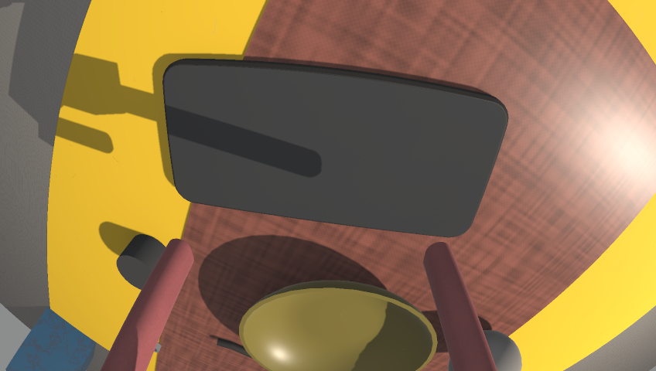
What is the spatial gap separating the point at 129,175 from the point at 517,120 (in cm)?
21.7

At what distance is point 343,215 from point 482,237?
83mm

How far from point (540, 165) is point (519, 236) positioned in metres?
0.048

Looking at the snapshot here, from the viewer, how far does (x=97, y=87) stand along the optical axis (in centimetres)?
14.9

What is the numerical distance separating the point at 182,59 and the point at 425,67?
0.108 m

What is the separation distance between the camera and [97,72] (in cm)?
14.5

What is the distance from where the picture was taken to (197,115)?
144mm

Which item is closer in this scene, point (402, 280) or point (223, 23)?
point (223, 23)

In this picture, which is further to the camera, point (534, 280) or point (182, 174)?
point (534, 280)

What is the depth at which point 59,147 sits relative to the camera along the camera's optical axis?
0.172 m

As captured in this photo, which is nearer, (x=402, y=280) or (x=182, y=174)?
(x=182, y=174)

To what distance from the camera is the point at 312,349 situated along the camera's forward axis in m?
0.236

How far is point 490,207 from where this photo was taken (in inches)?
6.47

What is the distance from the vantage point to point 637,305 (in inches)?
8.09

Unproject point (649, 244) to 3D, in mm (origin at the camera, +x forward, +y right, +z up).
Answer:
(169, 250, -46)

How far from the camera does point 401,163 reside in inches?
5.81

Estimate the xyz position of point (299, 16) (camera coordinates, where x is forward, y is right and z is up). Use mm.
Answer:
(126, -12, 71)
